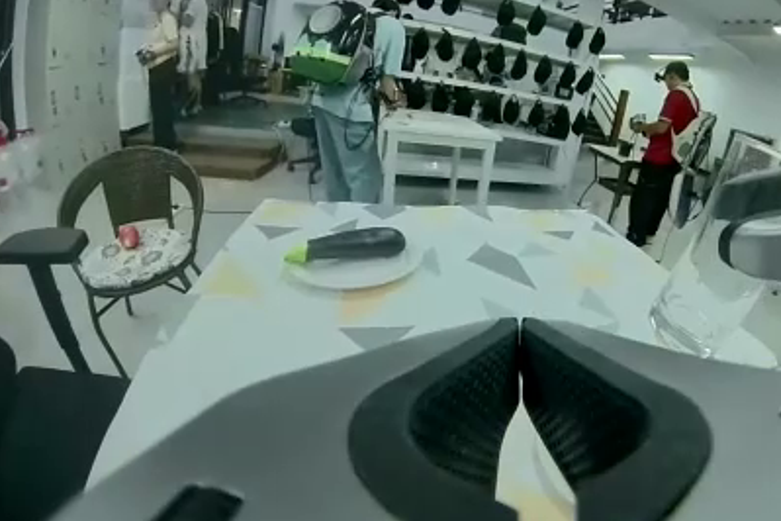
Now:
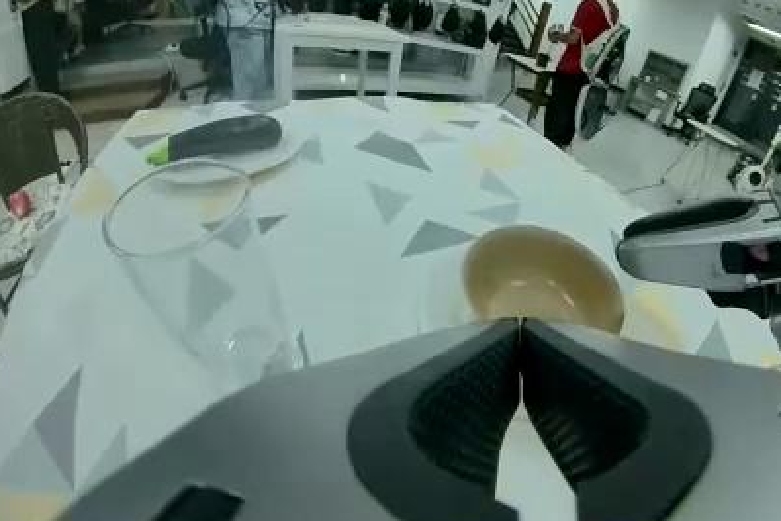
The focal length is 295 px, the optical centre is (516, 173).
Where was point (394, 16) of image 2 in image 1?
[484, 111]
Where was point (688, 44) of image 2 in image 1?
[770, 118]
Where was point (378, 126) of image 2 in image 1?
[485, 237]
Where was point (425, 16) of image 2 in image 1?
[513, 111]
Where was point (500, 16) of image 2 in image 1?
[581, 109]
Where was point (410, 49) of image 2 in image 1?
[501, 146]
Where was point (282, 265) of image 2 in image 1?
hidden
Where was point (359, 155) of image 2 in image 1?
[471, 268]
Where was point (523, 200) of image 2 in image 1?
[621, 319]
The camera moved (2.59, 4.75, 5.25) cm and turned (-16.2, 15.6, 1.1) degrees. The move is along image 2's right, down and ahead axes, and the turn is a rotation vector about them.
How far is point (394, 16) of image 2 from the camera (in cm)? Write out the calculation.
Match in image 1: (484, 111)
Lens distortion: too large to triangulate
Depth ≈ 212.9 cm
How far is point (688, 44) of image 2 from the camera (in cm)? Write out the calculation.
Match in image 1: (770, 118)
Lens distortion: too large to triangulate
Depth ≈ 421.0 cm
